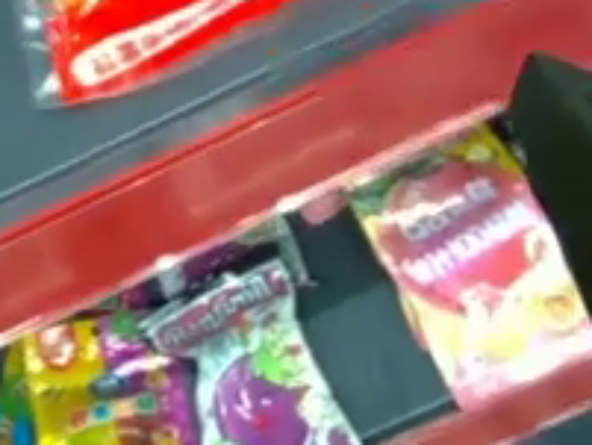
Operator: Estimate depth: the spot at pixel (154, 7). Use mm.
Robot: 316 mm
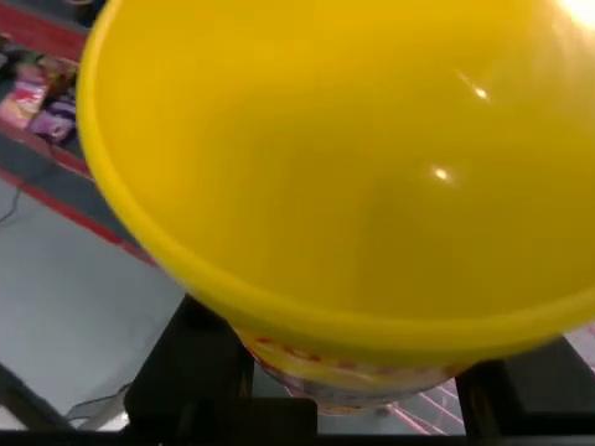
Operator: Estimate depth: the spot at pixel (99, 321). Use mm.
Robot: 1252 mm
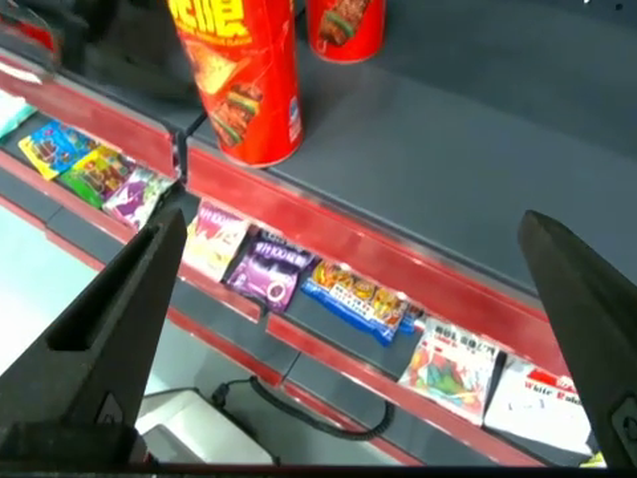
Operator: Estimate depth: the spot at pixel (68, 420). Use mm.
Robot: 64 mm
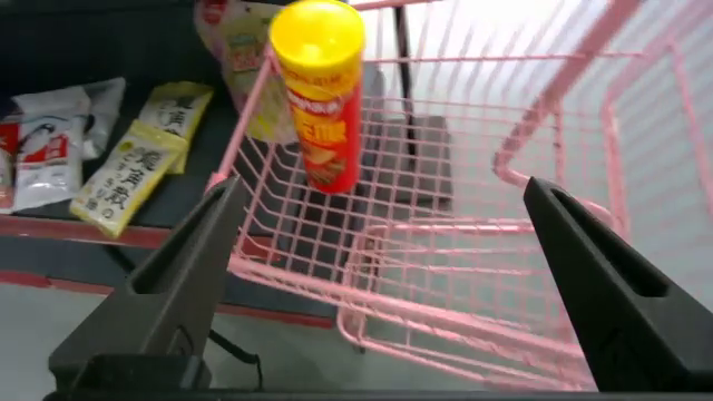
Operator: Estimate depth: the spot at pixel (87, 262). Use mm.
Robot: 1049 mm
